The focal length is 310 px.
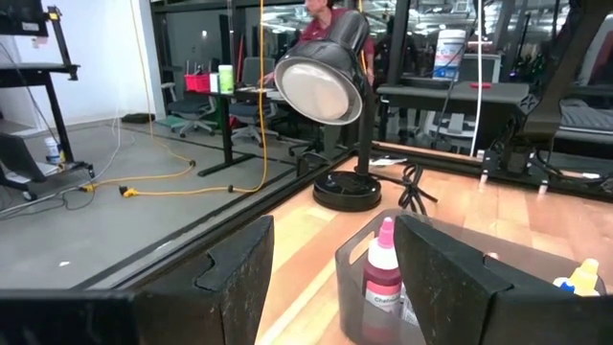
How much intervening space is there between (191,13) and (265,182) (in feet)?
9.024

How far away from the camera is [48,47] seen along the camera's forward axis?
272.3 centimetres

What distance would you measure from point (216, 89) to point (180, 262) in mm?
2310

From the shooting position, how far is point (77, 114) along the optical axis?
383.4cm

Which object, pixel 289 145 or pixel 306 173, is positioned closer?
pixel 306 173

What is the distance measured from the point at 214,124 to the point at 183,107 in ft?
1.427

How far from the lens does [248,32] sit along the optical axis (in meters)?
3.582

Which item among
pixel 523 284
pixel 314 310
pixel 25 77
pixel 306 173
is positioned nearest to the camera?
pixel 523 284

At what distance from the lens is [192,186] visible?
103.99 inches

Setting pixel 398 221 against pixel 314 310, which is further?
pixel 314 310

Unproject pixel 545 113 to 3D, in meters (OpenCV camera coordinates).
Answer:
(0.441, -0.116, 0.573)

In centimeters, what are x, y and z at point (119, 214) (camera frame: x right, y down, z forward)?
(-136.4, 27.5, 220.8)

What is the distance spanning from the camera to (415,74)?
4.091ft

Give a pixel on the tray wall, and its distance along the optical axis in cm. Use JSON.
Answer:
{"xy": [351, 286], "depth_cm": 26.2}

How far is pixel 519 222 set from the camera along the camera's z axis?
0.515m

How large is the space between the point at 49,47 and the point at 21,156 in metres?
1.179

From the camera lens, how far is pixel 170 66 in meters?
4.288

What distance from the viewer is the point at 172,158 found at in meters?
3.277
